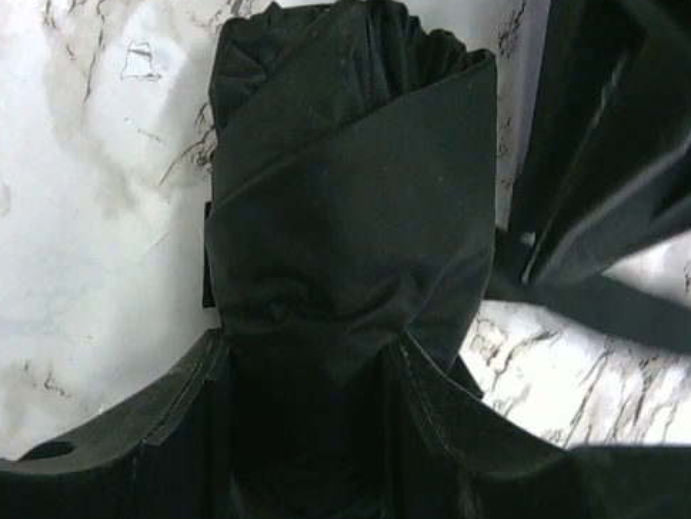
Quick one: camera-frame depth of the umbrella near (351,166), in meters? Approximately 0.111 meters.
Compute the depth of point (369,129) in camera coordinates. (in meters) Looks like 0.111 meters.
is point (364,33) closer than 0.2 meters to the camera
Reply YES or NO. YES
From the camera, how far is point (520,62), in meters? 0.170 meters, roughly.
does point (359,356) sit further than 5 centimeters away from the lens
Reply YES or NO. YES
